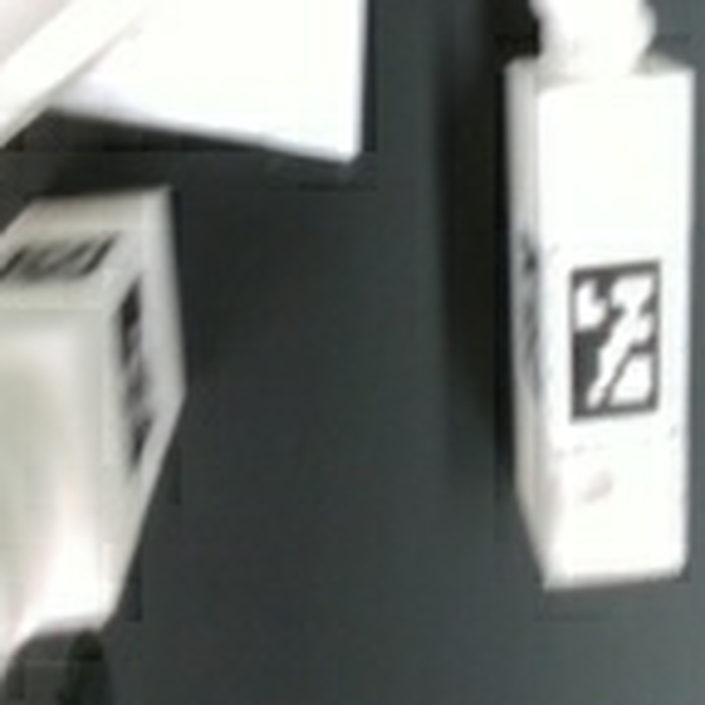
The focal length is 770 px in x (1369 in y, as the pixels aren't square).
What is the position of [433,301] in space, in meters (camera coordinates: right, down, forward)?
(0.020, -0.007, 0.190)

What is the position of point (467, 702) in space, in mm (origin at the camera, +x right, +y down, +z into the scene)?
(31, 53, 209)

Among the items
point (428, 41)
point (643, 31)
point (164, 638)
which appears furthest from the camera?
point (164, 638)

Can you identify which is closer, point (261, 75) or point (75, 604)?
point (75, 604)

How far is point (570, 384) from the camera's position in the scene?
0.16 m

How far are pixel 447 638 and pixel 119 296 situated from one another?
0.10 m

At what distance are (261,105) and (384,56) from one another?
29 millimetres

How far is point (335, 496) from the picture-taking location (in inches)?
7.80

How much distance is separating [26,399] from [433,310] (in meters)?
0.10

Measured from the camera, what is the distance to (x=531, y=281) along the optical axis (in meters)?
0.17

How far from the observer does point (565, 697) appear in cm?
20.9

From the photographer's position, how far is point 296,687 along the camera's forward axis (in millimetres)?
207

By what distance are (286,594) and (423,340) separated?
2.04 inches

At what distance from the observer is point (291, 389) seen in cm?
19.3

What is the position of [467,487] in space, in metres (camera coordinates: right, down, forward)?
(0.030, 0.019, 0.198)

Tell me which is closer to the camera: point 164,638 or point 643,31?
point 643,31

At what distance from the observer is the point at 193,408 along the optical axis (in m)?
0.19

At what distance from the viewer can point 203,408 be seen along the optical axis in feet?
0.64

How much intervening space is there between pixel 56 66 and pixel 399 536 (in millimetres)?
103

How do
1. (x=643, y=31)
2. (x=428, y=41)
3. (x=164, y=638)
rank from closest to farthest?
1. (x=643, y=31)
2. (x=428, y=41)
3. (x=164, y=638)

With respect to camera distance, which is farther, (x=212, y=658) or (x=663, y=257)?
(x=212, y=658)

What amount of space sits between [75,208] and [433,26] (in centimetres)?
8.6

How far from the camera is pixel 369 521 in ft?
0.65
